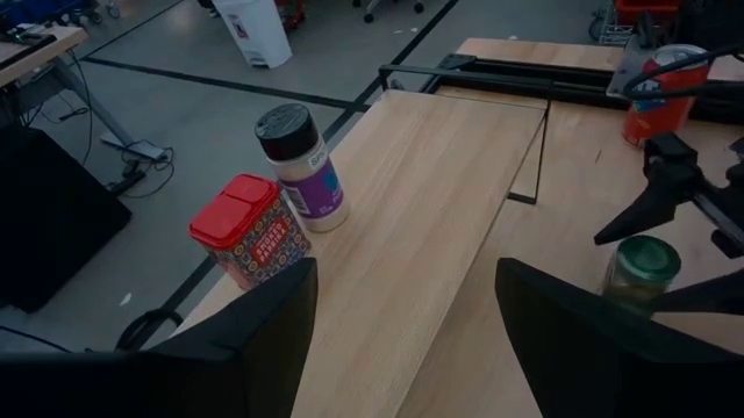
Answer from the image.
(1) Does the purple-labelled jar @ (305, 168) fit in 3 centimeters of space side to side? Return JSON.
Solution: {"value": false}
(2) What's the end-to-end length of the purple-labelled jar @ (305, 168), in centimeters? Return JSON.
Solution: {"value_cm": 11.6}
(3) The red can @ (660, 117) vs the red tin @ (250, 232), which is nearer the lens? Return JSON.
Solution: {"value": "red tin"}
